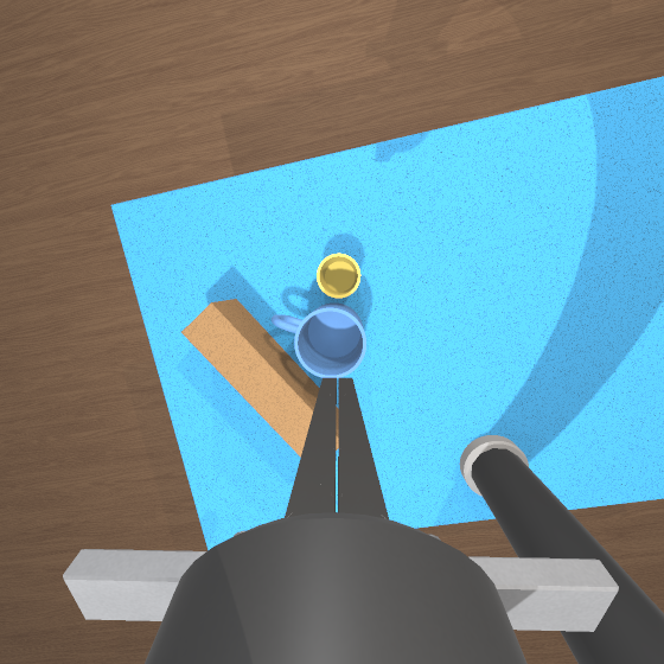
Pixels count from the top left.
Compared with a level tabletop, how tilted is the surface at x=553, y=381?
About 0 degrees.
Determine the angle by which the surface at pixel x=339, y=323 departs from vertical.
About 90 degrees.
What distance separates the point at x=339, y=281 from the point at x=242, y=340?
About 15.2 cm.
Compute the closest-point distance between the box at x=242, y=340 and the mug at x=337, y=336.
About 3.0 cm.
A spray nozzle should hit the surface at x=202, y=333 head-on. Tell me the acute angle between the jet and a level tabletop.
About 90 degrees.
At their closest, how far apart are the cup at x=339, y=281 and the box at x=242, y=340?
About 10.3 cm.
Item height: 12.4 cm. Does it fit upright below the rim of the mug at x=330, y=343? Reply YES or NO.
NO.
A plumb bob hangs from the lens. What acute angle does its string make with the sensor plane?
About 80 degrees.
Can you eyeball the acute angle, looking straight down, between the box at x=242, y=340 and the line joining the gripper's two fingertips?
About 48 degrees.
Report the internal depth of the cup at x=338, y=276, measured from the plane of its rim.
About 4.5 cm.
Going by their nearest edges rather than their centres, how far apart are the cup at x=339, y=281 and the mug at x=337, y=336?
About 0.9 cm.
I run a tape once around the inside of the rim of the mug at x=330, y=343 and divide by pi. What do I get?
About 7.5 cm.
